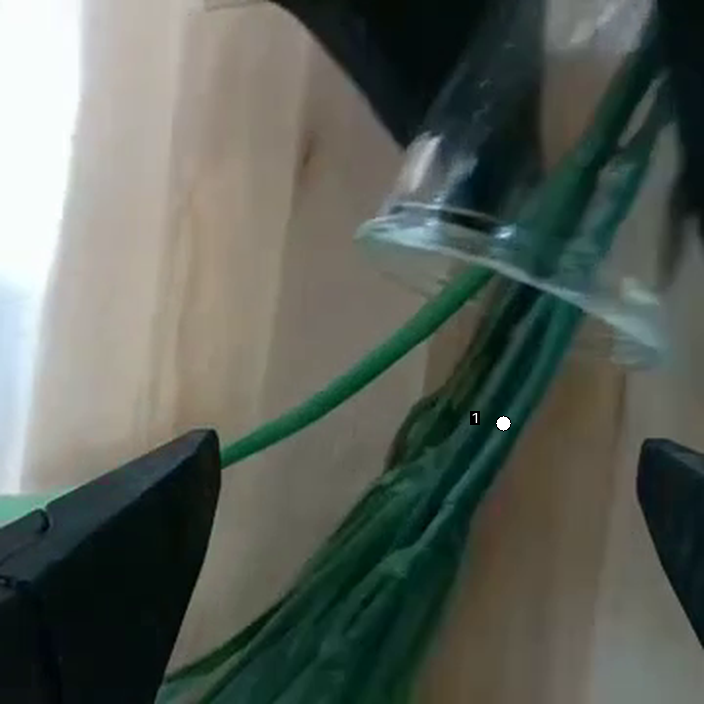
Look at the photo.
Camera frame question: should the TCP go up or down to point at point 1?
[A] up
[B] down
A
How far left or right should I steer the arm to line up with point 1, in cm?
right by 0.9cm
